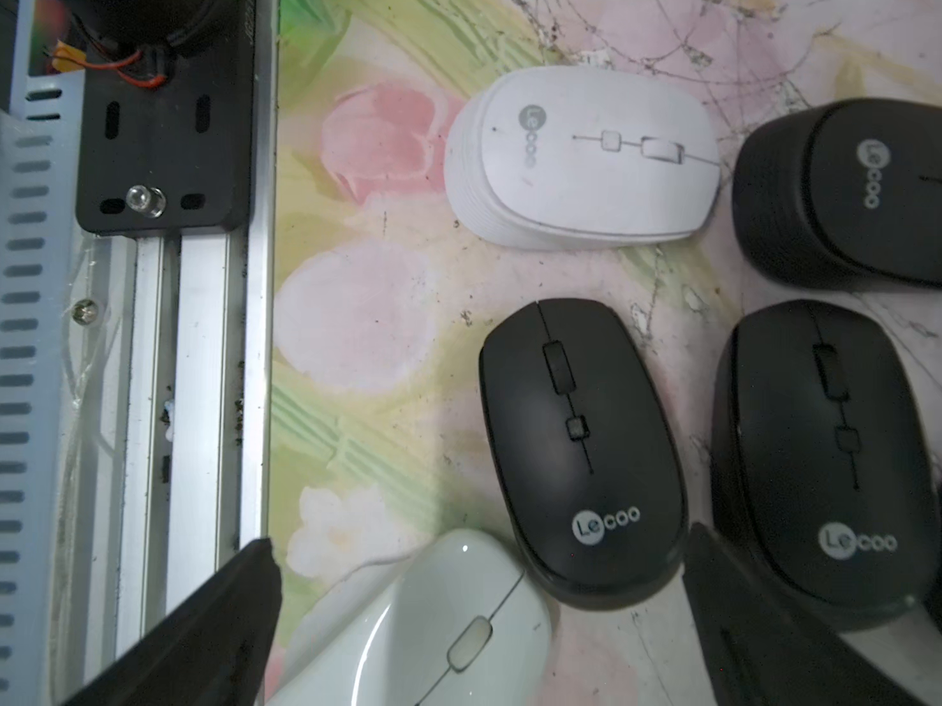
The distance between the lens and the neighbour black mouse at 882,191 is 131 millimetres.
At full length, the white Lecoo mouse at 580,152 measures close to 97 millimetres.
